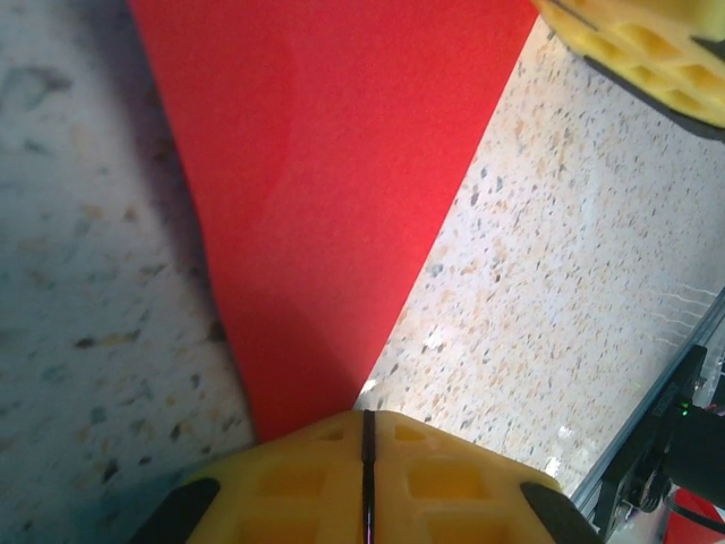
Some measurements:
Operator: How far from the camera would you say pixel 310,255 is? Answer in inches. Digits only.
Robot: 2.8
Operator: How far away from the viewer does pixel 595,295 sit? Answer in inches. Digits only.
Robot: 6.9
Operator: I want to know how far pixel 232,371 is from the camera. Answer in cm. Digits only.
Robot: 6.8
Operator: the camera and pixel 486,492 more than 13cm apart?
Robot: No
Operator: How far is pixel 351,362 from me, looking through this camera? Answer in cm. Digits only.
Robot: 8.5
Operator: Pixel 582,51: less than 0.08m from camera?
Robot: No
